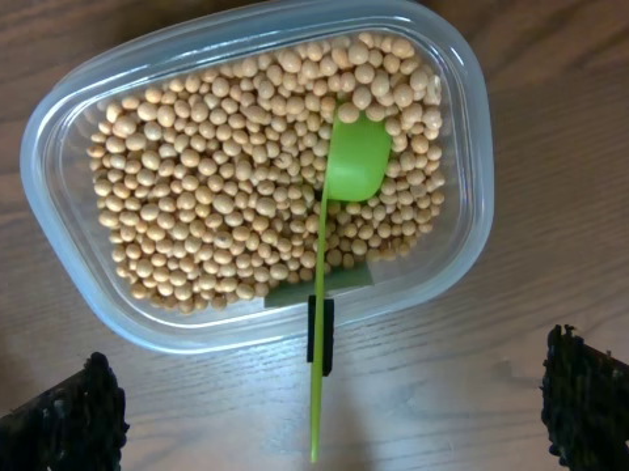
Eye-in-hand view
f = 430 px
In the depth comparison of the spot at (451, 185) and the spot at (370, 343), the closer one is the spot at (451, 185).
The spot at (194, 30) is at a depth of 5.1 inches.
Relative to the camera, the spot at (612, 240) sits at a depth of 9.8 inches.
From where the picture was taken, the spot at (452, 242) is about 6.6 inches away.
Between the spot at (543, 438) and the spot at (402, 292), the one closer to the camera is the spot at (402, 292).
